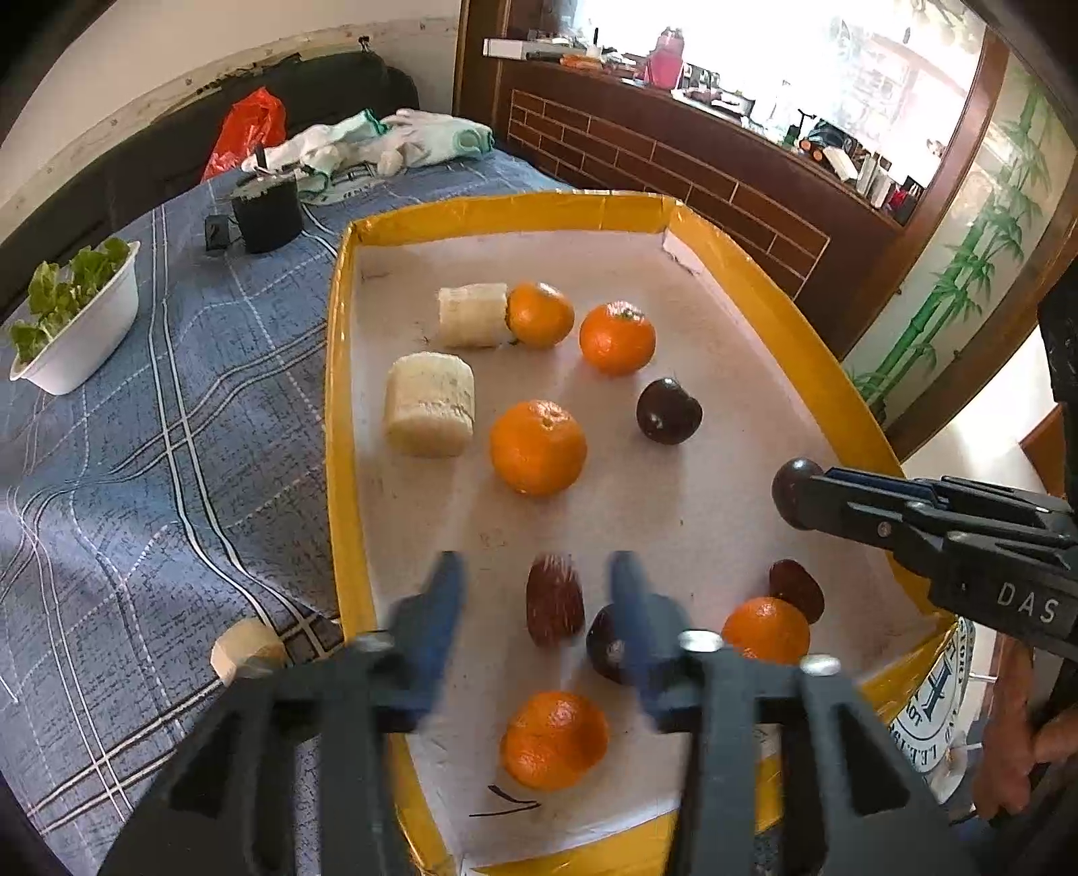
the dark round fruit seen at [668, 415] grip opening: 2.9 cm
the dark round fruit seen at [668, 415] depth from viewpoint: 17.1 cm
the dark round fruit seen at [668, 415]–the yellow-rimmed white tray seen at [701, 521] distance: 4.8 cm
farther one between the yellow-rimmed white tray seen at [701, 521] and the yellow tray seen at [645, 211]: the yellow tray
